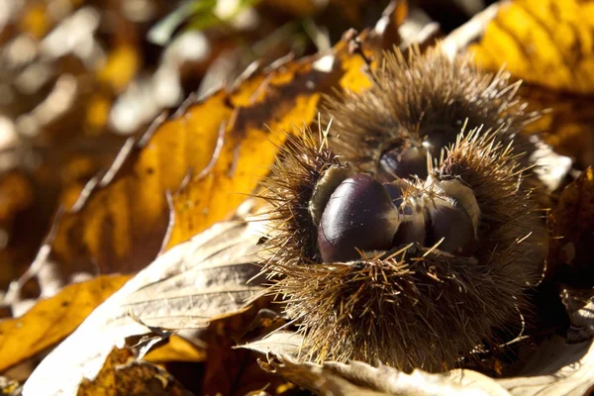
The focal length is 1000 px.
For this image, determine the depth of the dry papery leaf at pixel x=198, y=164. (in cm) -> It's roughly 34.2 cm from the lens.
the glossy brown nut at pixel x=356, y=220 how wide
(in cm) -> Something like 2.2 cm.
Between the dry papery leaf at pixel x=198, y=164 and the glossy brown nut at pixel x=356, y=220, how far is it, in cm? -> approx 11.9 cm
